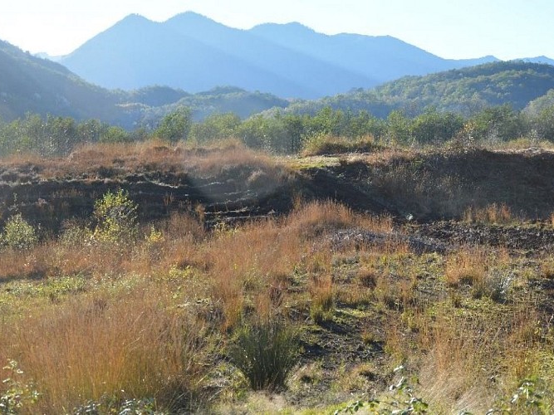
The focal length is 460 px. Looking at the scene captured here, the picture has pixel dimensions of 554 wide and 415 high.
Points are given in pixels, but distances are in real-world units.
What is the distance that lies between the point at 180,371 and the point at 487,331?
2908 mm

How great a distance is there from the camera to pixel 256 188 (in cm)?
1337

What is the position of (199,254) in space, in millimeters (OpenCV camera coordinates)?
(-1346, 817, 8033)

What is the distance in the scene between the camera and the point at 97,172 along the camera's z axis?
14.1m

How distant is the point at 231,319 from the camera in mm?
4865

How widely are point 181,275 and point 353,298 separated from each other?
2368mm

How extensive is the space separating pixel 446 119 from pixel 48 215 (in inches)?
2016

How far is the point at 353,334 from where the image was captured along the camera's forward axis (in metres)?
4.81

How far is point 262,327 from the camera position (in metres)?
4.06

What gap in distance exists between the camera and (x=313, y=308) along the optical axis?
5.33 m

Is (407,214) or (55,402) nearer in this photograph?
(55,402)

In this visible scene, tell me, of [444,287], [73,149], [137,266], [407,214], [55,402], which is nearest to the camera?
[55,402]

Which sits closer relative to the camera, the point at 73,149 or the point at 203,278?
the point at 203,278

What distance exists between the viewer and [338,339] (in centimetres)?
470

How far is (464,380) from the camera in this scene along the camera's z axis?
3379 mm

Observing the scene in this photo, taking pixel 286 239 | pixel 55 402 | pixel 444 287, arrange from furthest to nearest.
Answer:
pixel 286 239 → pixel 444 287 → pixel 55 402

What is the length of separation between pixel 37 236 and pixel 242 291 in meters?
7.08

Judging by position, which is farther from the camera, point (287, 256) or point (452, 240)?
point (452, 240)

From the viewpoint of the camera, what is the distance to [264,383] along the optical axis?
3655mm

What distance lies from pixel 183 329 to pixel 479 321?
3.01 m

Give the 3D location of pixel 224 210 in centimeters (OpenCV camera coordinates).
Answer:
(-144, 8, 1270)

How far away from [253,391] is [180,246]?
5.57 m

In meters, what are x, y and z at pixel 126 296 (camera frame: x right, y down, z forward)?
(-1.63, 0.97, 4.99)
